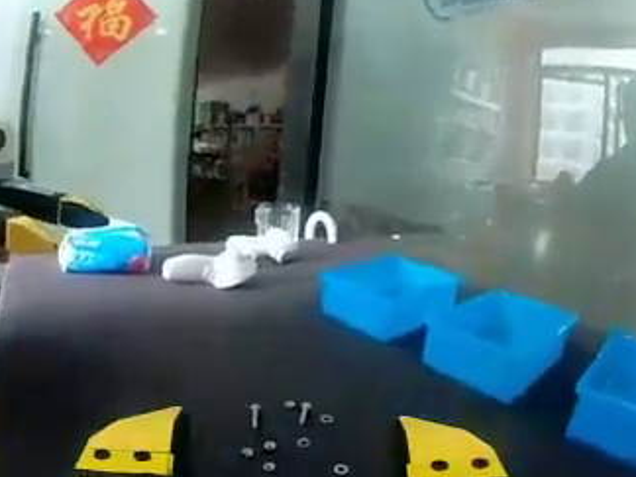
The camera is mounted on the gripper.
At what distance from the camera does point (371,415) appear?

about 12.4in

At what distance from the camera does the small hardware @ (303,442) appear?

about 10.8in

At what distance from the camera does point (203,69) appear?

about 65.7in

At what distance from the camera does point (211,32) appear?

about 64.2in

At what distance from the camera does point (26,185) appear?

about 13.0in

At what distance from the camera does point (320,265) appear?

about 28.8in

